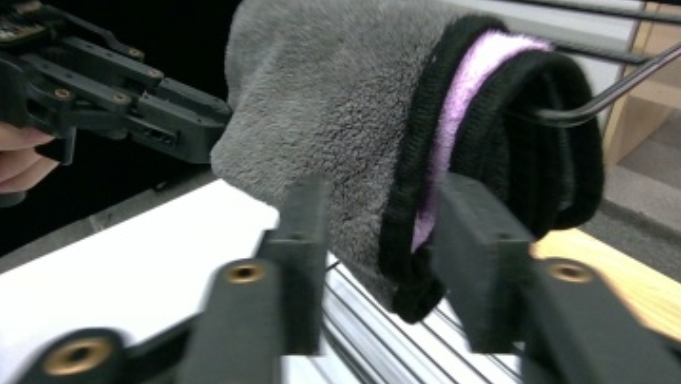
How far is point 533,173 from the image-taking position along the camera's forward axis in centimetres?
14.4

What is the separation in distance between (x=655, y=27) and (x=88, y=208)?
185.7 centimetres

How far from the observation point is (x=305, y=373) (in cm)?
34.0

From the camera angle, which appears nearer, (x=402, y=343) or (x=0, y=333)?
(x=402, y=343)

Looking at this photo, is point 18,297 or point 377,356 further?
point 18,297

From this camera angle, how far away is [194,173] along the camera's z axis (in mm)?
1634

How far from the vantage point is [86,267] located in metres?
0.459

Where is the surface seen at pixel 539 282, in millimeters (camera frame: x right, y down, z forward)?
(32, 15, 67)

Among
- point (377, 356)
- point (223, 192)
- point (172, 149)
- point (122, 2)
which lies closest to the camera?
point (172, 149)

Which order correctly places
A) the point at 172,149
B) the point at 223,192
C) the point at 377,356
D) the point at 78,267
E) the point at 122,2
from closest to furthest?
the point at 172,149, the point at 377,356, the point at 78,267, the point at 223,192, the point at 122,2

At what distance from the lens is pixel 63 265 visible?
46.3 cm

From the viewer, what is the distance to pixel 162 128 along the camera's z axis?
0.201m

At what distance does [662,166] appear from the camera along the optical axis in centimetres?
145.5

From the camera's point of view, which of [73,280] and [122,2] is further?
[122,2]

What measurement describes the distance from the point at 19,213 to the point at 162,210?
1.141 metres

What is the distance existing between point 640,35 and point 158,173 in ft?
5.321

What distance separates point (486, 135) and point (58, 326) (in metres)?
0.442

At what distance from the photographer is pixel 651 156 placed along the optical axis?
1500mm

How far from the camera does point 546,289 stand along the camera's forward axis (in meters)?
0.064

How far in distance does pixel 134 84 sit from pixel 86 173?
1381mm

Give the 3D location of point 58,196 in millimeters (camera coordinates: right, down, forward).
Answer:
(-934, 15, 1376)

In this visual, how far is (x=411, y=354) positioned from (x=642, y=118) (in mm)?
1547

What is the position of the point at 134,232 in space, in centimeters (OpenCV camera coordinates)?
(-24.6, 4.8, 49.7)
